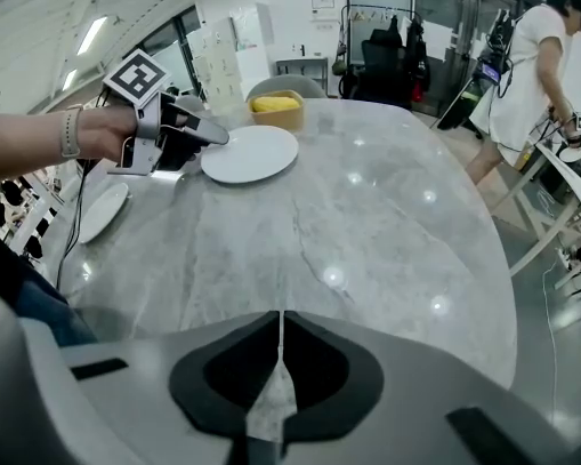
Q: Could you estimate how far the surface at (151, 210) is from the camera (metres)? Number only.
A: 0.227
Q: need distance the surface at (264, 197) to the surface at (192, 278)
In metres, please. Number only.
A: 0.128
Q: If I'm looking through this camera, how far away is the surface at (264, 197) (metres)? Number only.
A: 0.215
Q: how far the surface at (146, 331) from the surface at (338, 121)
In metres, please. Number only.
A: 0.468
